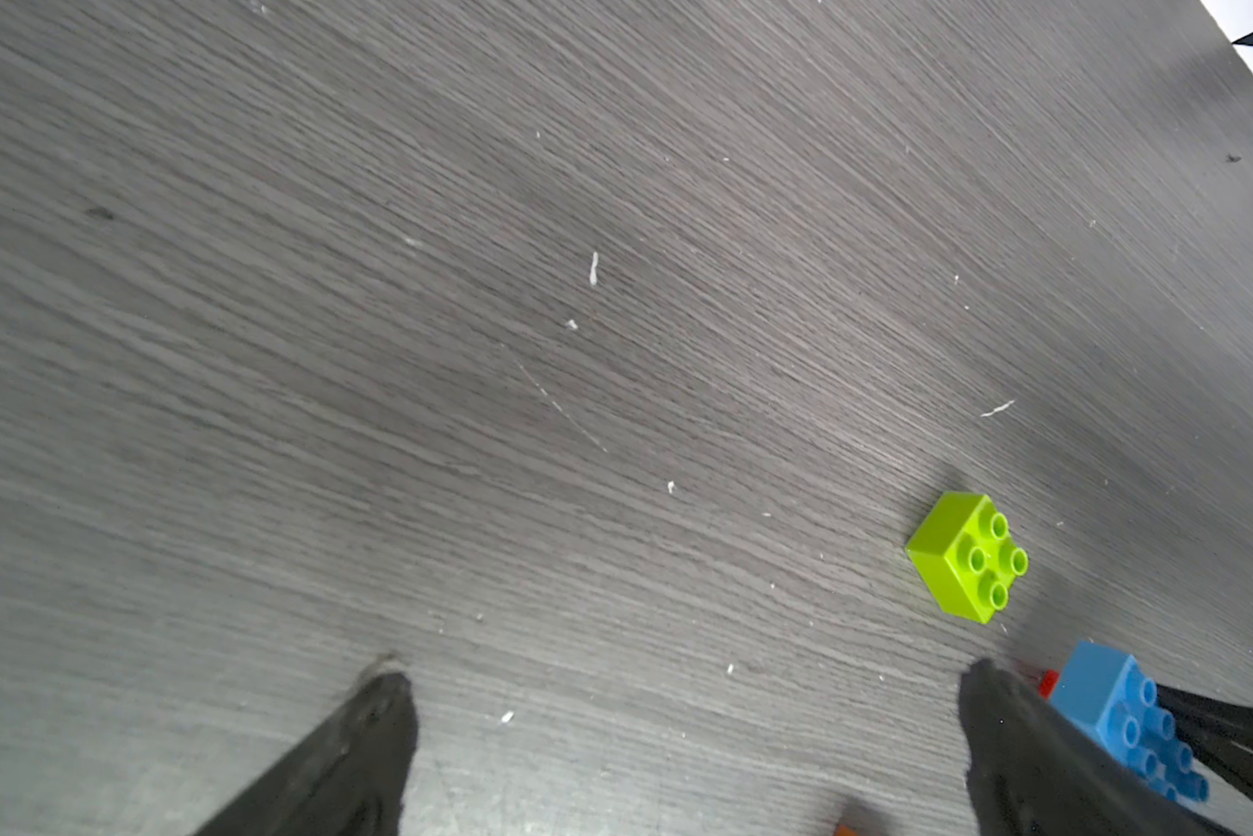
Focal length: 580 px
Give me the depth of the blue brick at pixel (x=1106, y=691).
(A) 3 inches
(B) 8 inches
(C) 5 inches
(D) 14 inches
(B)
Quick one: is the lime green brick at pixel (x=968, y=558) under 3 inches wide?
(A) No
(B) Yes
(B)
